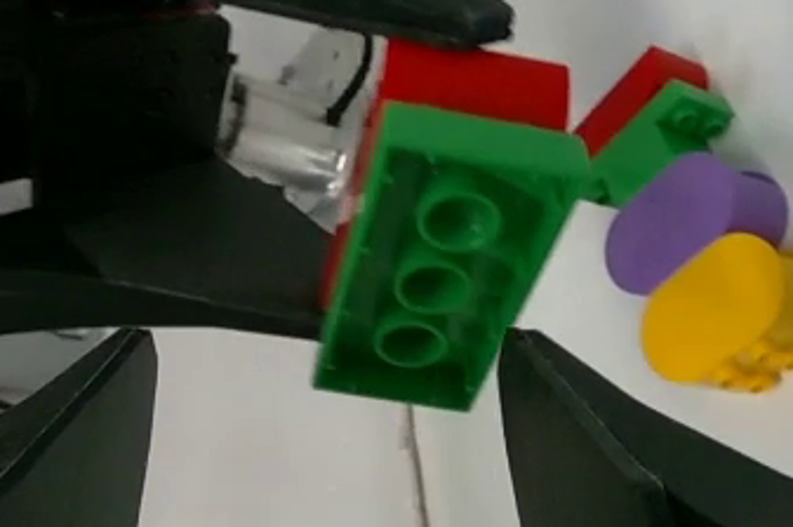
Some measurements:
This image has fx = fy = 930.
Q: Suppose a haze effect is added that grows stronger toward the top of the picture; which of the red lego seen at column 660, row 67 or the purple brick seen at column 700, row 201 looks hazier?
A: the red lego
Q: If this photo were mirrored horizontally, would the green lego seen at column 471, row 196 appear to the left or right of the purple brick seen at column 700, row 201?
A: right
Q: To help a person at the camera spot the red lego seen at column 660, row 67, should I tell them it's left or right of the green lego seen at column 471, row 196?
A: right
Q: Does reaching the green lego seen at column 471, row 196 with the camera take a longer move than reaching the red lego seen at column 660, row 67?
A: no
